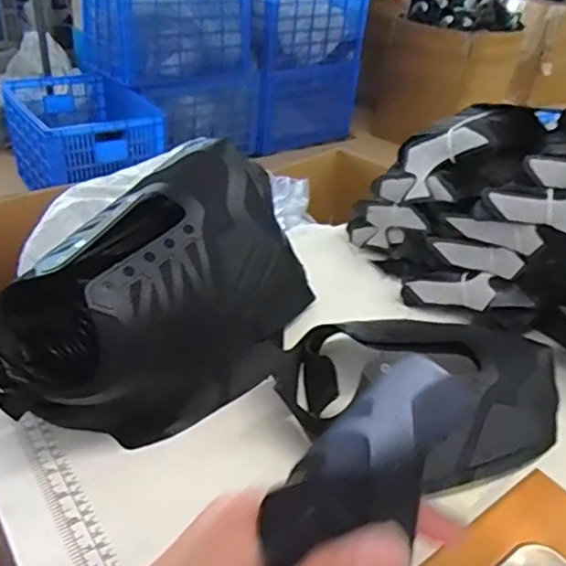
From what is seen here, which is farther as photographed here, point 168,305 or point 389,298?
point 389,298

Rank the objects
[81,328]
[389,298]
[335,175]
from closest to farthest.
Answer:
[81,328] → [389,298] → [335,175]

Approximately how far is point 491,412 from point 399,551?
1.110 ft

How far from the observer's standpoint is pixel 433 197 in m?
0.651

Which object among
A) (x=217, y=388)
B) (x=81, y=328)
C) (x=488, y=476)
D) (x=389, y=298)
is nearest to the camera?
(x=81, y=328)

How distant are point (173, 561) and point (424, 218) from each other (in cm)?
54.1

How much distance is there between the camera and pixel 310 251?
83.5 cm

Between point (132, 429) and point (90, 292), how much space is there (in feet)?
0.441

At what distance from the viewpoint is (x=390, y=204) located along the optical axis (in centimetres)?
71.2

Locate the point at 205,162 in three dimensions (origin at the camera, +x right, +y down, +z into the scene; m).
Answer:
(-0.067, -0.104, 0.515)

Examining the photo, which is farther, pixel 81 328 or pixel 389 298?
pixel 389 298

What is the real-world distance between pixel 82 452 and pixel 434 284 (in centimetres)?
40.2

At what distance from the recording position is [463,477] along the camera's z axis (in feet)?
1.515

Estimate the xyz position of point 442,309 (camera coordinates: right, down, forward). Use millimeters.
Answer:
(178, 30, 661)

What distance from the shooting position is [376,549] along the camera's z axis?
177mm

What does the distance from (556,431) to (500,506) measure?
127mm

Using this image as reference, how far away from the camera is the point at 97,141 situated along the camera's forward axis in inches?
101.33

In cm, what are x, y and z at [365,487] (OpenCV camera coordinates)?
(2.8, 7.0, 20.0)

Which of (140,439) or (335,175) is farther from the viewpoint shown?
(335,175)

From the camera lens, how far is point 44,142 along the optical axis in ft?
8.646

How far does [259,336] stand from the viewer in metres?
0.582

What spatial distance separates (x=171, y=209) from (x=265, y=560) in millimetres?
347

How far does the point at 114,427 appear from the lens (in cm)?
48.2
